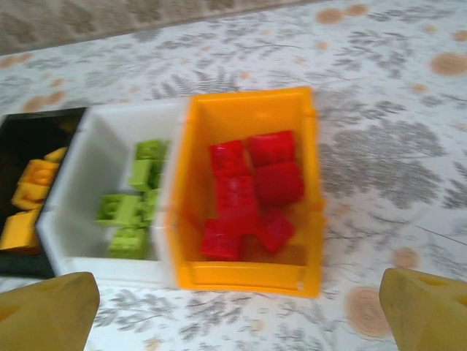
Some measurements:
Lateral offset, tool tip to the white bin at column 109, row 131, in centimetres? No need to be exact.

left: 14 cm

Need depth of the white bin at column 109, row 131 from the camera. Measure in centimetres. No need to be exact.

33 cm

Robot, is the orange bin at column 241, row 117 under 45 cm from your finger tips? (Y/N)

Y

